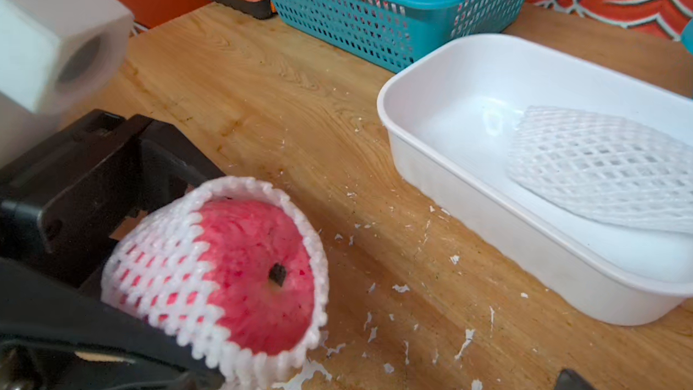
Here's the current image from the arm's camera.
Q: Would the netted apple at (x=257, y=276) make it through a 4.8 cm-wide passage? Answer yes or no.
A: no
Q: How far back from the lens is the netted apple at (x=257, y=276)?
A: 13.9 cm
